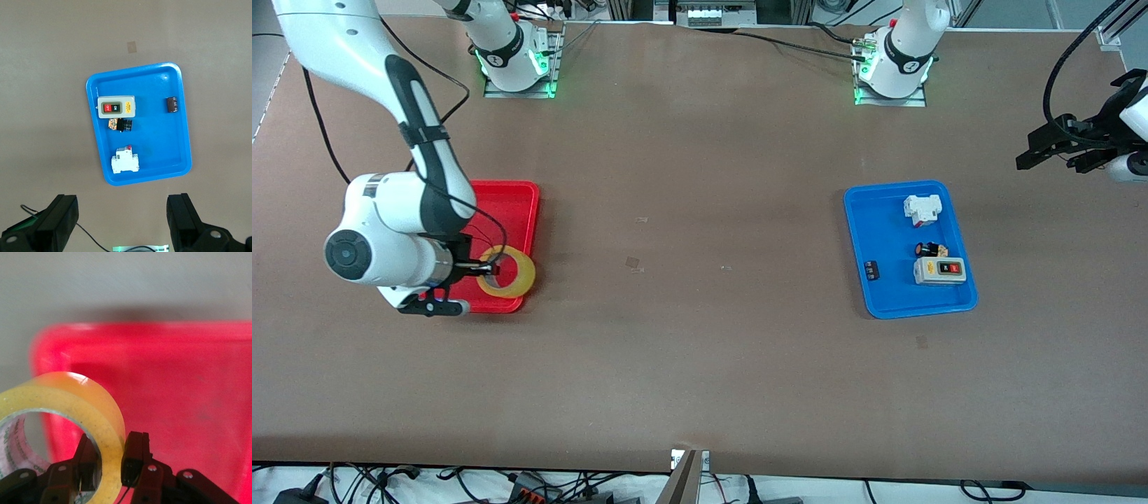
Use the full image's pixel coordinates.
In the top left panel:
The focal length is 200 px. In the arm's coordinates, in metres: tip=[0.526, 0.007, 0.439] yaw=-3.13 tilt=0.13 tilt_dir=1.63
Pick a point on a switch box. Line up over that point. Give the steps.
Switch box: at (117, 107)
Going straight down, the gripper lands at: (131, 117)
Error right in the picture ≈ -0.035 m
Error up in the picture ≈ 0.036 m
Picture right, in the arm's axes = (cos(yaw), sin(yaw)) = (cos(-3.13), sin(-3.13)) = (-1.000, -0.012)
Picture up, in the arm's axes = (-sin(yaw), cos(yaw)) = (0.012, -1.000)
Move = error right × picture right + error up × picture up = -0.035 × (-1.000, -0.012) + 0.036 × (0.012, -1.000) = (0.035, -0.036) m
Goal = tip + move = (0.526, 0.007) + (0.035, -0.036) = (0.561, -0.029) m
Distance to move = √(0.035² + (-0.036)²) = 0.050 m
Lined up before moving (within 0.02 m)? 0.050 ≥ 0.02, so no
